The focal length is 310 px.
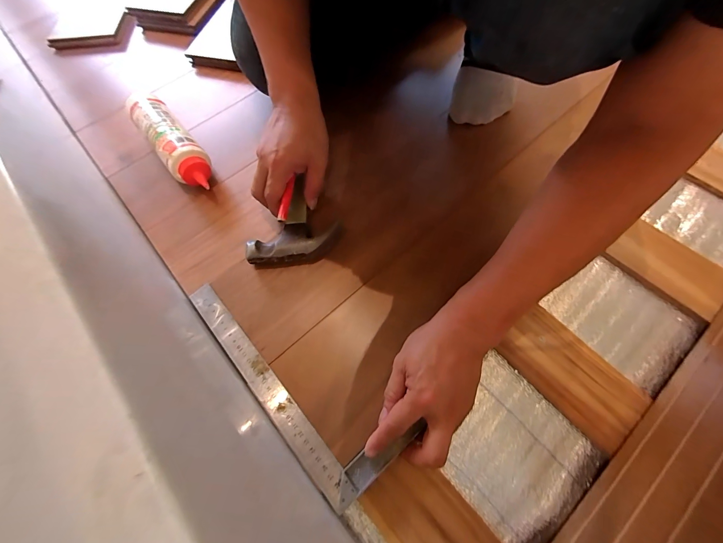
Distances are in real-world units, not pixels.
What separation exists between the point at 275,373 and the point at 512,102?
53.6 centimetres

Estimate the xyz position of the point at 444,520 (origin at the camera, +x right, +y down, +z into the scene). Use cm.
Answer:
(8.2, 24.5, 30.9)

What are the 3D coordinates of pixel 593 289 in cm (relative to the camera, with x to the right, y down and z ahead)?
(29.6, 2.3, 40.0)

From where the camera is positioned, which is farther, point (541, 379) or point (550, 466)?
point (541, 379)

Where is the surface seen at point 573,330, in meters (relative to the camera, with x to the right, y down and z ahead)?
(0.259, 0.072, 0.384)

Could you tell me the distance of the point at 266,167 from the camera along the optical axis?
38.7 centimetres

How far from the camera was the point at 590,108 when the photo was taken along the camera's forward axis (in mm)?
514

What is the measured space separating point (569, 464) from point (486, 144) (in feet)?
1.433

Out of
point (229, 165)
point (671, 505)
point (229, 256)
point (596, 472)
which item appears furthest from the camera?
point (229, 165)

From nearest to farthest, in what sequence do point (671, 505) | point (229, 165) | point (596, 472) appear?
point (671, 505), point (596, 472), point (229, 165)

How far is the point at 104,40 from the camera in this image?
642 mm

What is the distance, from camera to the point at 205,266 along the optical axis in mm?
419

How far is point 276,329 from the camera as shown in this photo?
1.237ft

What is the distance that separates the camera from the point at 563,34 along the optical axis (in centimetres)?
18.0

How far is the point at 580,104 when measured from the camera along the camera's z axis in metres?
0.522

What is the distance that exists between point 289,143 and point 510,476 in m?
0.440

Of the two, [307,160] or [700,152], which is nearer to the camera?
[700,152]

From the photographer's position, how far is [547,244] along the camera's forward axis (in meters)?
0.285

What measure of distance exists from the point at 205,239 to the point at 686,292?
0.625 meters

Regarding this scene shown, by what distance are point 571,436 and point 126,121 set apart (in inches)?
31.07

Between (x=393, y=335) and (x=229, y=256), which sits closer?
(x=393, y=335)

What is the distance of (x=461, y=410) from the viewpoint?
30.0 centimetres

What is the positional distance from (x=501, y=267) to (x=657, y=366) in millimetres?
237
